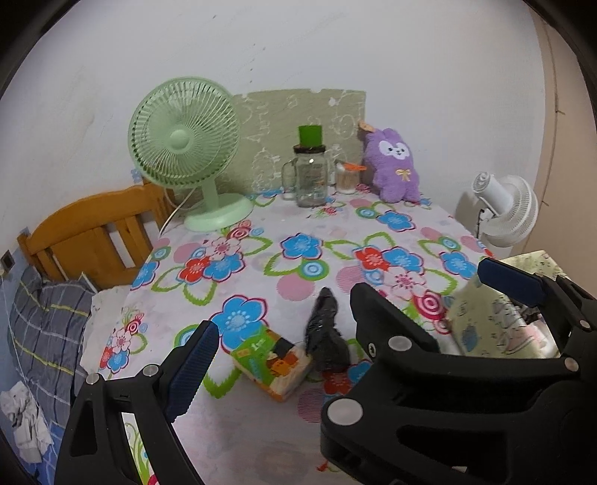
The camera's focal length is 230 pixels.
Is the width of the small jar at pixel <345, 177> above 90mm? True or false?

false

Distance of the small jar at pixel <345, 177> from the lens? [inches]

22.0in

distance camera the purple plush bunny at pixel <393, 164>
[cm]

50.9cm

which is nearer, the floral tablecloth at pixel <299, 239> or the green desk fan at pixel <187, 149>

the green desk fan

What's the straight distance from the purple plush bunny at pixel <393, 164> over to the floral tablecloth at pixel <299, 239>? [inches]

12.7in

